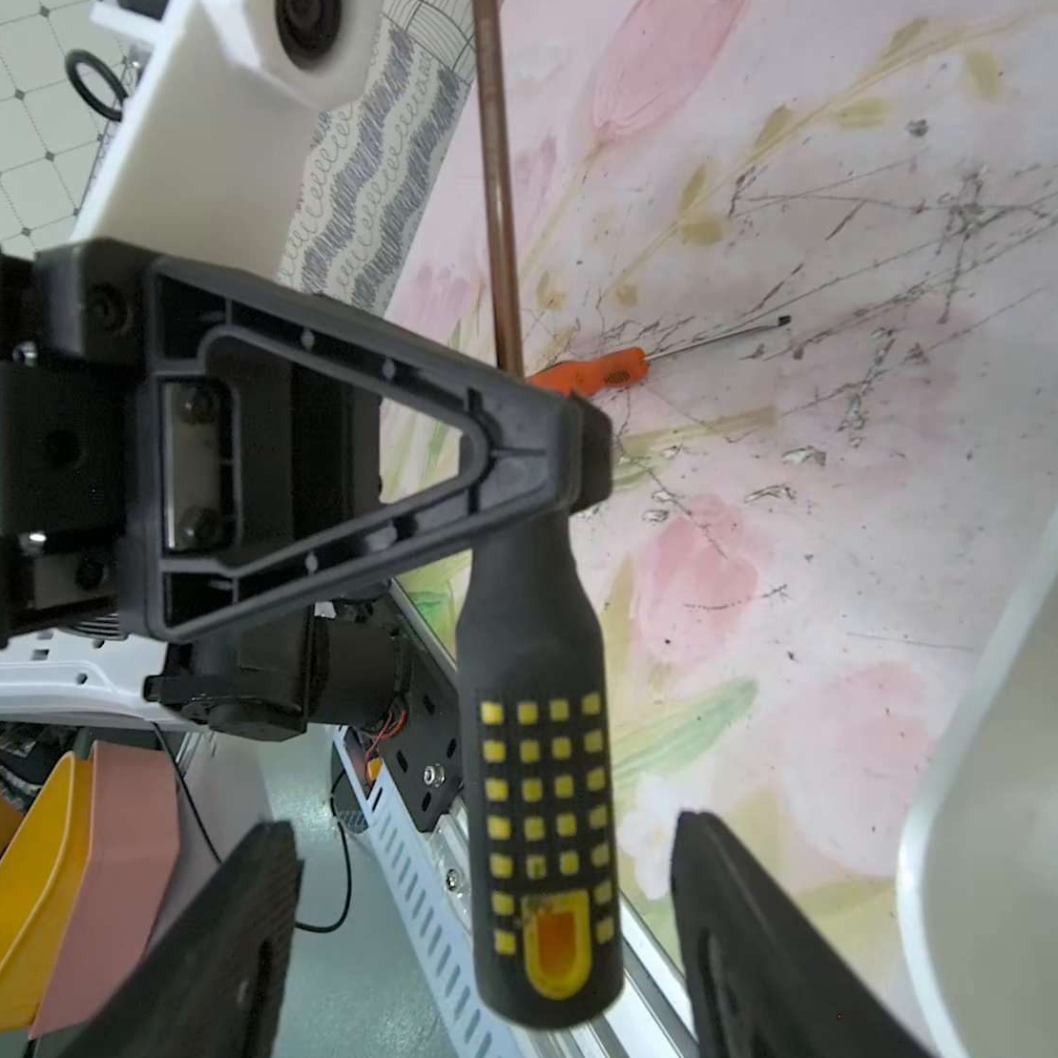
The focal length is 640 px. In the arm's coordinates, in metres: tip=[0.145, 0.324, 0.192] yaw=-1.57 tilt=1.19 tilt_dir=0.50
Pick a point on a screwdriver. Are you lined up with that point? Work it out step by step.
Screwdriver: pixel (537, 750)
Where the gripper would land if it went straight down: (506, 851)
Offset right in the picture ≈ 0.008 m
Offset up in the picture ≈ 0.013 m
Picture right, in the arm's axes = (cos(yaw), sin(yaw)) = (cos(-1.57), sin(-1.57)) = (0.001, -1.000)
Picture up, in the arm's axes = (-sin(yaw), cos(yaw)) = (1.000, 0.001)
Move = offset right · picture right + offset up · picture up = 0.008 · (0.001, -1.000) + 0.013 · (1.000, 0.001) = (0.013, -0.008) m
Target = tip + move = (0.145, 0.324) + (0.013, -0.008) = (0.158, 0.316) m
Distance to move = √(0.013² + (-0.008)²) = 0.015 m
Lined up (within 0.02 m)? 0.015 < 0.02, so yes
